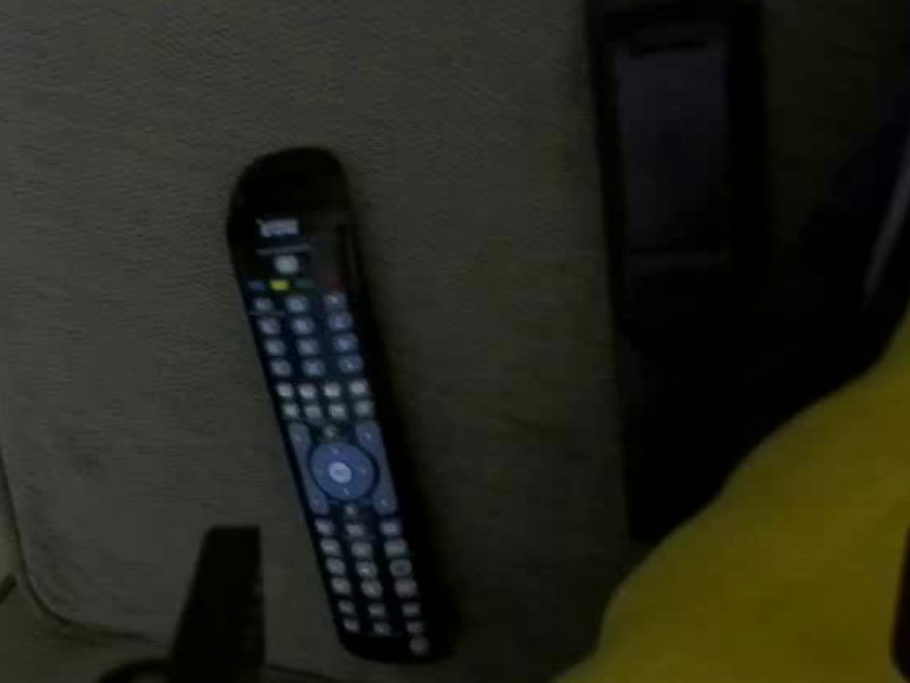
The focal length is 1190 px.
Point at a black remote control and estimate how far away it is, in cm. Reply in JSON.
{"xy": [289, 212], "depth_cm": 41.7}
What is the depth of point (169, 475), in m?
0.531
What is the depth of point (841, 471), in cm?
24.1
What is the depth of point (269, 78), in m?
0.423
